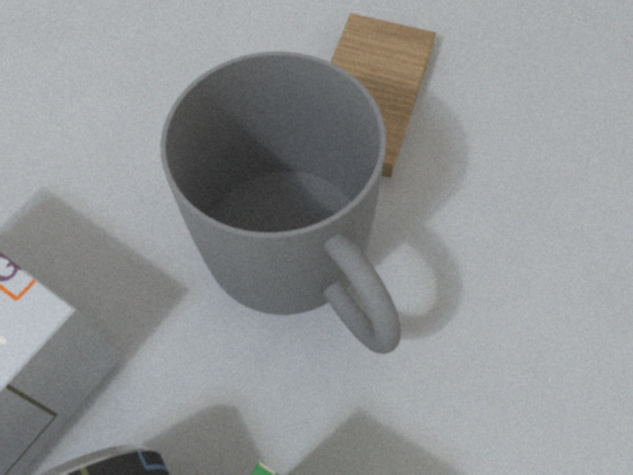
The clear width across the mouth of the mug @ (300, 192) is 8.1 centimetres.
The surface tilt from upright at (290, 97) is 1 degree.
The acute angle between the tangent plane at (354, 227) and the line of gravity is 1 degree.
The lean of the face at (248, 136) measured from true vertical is 3 degrees.
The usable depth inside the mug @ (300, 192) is 8.2 centimetres.
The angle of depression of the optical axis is 63 degrees.
